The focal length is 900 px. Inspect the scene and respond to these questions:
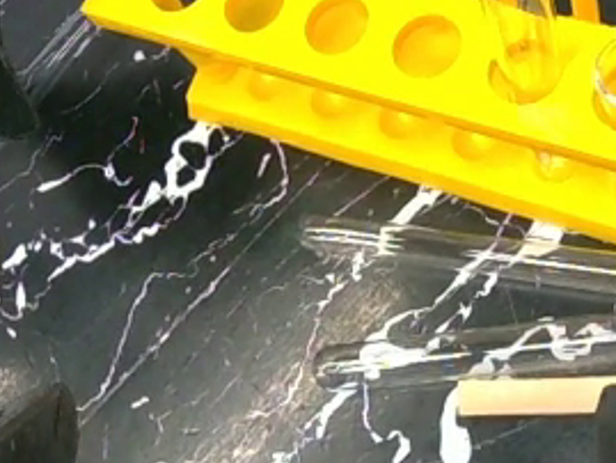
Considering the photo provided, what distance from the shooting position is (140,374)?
384 millimetres

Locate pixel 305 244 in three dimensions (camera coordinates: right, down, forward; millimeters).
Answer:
(-1, 6, 374)

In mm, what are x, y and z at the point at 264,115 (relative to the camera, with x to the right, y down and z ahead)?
(-18, -48, 381)

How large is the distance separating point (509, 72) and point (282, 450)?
17.7 centimetres

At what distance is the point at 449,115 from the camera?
268 millimetres

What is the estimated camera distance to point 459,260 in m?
0.35

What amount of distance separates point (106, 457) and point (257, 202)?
0.13 metres

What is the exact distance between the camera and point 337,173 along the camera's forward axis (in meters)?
0.38

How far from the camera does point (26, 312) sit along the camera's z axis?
41.4cm

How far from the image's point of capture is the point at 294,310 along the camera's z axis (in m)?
0.37

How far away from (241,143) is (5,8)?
0.17 metres

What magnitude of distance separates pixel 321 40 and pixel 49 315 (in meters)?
0.19

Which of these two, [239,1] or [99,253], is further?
[99,253]

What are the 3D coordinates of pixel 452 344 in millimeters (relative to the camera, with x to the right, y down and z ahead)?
(55, 43, 339)

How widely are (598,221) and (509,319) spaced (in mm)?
49

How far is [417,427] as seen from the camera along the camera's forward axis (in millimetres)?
335

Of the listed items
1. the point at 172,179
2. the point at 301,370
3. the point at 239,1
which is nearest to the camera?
the point at 239,1

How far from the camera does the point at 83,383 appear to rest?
393mm

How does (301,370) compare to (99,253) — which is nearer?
(301,370)

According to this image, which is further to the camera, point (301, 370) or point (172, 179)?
point (172, 179)

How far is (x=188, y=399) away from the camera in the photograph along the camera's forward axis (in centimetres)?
37.2

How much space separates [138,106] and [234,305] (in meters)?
0.11

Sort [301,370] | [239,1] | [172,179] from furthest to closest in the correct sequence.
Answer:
[172,179]
[301,370]
[239,1]
